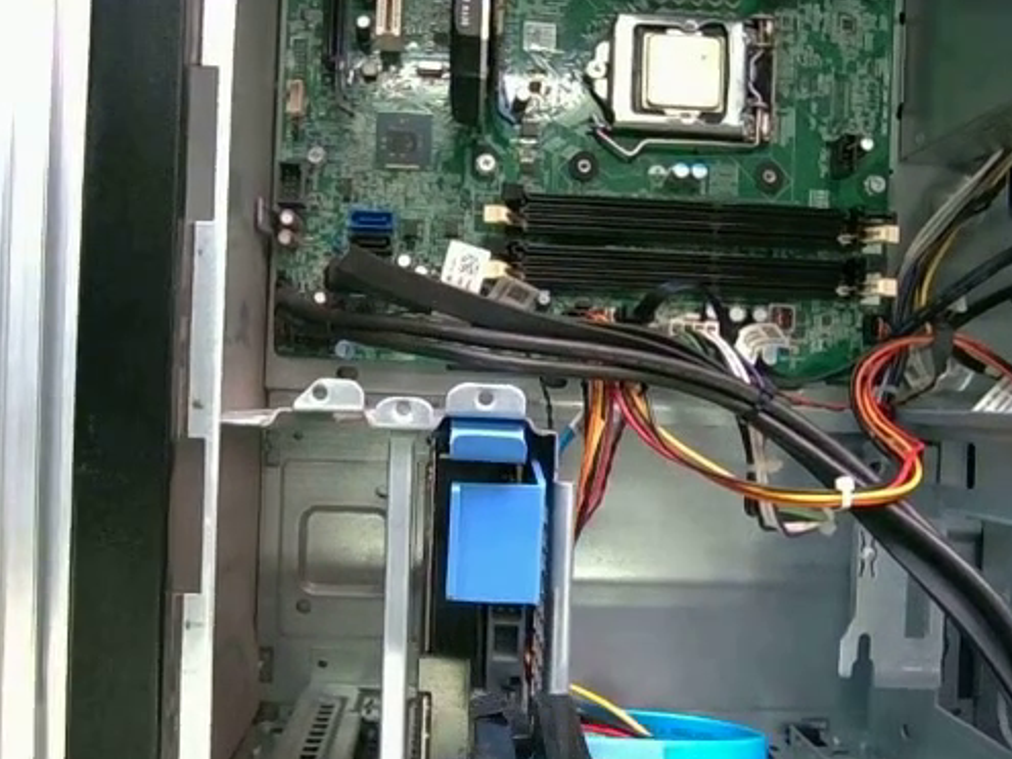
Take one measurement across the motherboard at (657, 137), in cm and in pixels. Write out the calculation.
True size ≈ 24.6 cm
Endpoints: (279, 134), (891, 140)
Apparent size = √((891 − 279)² + (140 − 134)²) = 612 px
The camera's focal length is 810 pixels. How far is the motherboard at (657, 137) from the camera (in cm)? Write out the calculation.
Distance from the camera = focal length × true size / apparent size = 810 × 24.6 / 612 = 32.6 cm
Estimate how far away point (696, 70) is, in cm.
31.7
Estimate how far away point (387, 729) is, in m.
0.181
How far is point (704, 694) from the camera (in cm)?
33.9
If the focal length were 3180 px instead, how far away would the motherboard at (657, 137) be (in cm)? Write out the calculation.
Distance from the camera = focal length × true size / apparent size = 3180 × 24.6 / 612 = 127.8 cm
